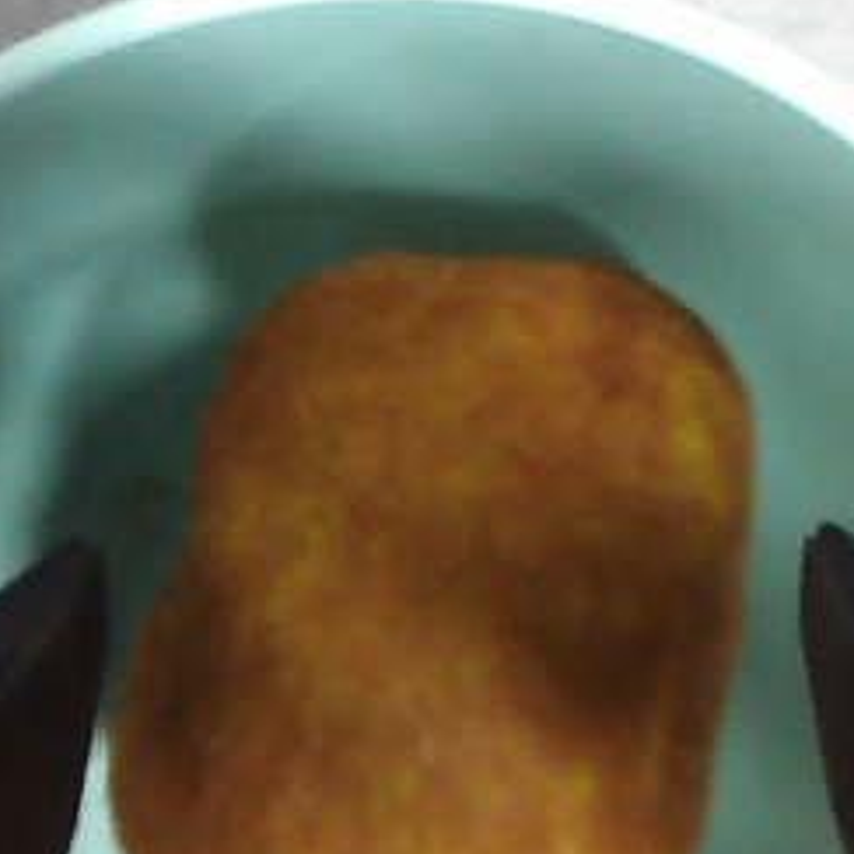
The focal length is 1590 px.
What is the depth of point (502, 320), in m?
0.14
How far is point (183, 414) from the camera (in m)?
0.17
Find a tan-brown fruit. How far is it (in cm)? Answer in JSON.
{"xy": [435, 631], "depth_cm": 12.5}
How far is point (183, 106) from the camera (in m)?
0.13
